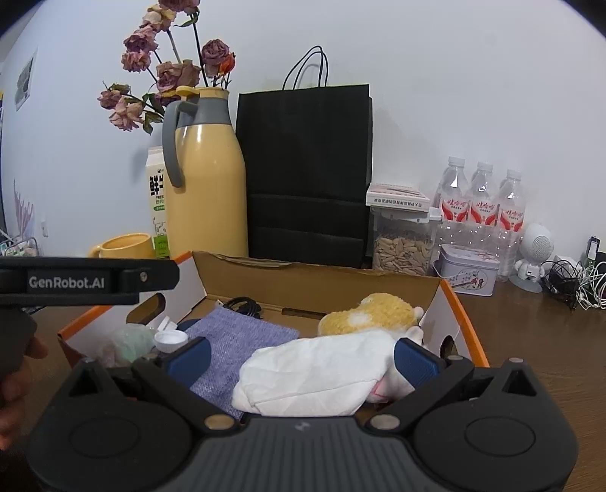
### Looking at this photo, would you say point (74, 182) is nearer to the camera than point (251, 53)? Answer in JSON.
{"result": false}

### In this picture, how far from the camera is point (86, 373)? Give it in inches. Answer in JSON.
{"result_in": 2.6}

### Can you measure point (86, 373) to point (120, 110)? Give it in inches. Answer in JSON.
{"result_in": 21.3}

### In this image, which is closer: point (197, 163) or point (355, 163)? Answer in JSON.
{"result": "point (197, 163)"}

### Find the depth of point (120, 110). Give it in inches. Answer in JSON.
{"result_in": 15.0}

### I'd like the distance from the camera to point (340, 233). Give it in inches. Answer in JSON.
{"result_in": 18.6}

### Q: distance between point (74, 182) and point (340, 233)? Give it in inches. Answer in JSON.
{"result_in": 43.1}

